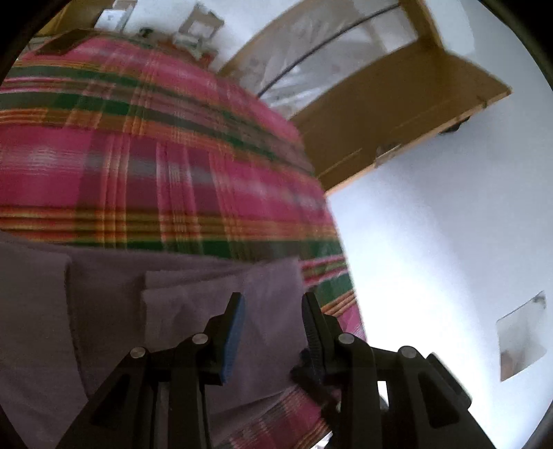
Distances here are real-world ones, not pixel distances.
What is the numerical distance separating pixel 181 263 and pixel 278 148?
14.43 inches

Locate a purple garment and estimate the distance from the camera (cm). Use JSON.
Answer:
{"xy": [103, 311], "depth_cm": 9.9}

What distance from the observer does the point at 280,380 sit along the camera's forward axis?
0.175 m

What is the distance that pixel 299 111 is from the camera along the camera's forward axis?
66.81 inches

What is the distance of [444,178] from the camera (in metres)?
0.927

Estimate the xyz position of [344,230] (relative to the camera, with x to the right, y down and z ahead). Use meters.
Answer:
(0.480, -0.078, 1.384)

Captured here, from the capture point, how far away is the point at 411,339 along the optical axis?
1.046 m

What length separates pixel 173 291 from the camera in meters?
0.133

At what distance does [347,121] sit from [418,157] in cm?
52.5

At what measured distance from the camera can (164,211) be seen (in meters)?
0.181

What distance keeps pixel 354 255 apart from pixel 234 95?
3.936ft

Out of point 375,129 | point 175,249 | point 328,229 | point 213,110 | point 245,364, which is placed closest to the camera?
point 245,364

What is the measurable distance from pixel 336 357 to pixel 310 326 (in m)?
0.026

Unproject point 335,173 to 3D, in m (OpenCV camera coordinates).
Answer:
(0.357, -0.395, 1.139)

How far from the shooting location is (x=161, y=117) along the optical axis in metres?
0.218

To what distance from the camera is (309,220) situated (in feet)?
1.274

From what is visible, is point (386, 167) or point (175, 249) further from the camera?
point (386, 167)

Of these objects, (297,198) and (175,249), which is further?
(297,198)

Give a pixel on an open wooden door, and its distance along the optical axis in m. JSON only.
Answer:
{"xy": [397, 103], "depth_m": 0.922}
